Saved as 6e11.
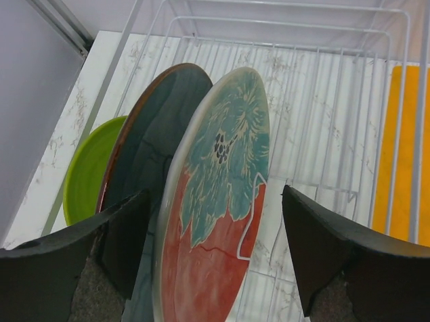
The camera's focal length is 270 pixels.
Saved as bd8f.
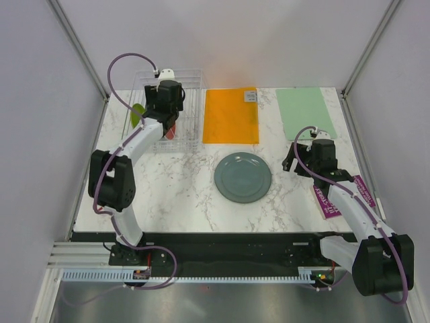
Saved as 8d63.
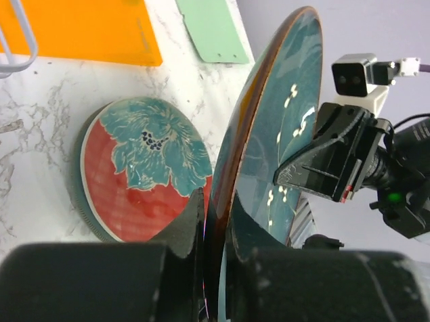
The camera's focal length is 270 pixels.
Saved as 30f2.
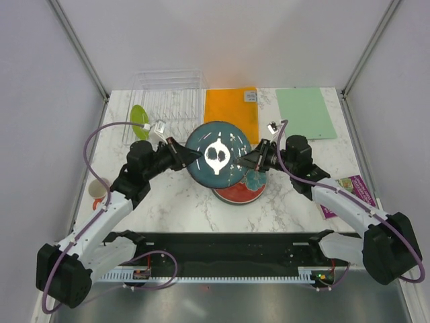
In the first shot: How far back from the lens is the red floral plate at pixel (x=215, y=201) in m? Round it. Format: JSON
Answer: {"estimate_m": 0.19}
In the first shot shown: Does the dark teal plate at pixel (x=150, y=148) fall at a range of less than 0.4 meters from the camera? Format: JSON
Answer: {"estimate": true}
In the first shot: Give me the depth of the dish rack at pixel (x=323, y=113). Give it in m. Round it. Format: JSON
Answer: {"estimate_m": 0.35}
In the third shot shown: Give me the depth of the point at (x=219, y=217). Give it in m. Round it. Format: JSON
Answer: {"estimate_m": 0.10}
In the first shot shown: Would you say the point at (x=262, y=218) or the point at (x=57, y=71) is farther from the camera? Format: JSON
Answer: {"estimate": "point at (x=57, y=71)"}
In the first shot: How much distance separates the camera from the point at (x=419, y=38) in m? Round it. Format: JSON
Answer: {"estimate_m": 0.31}
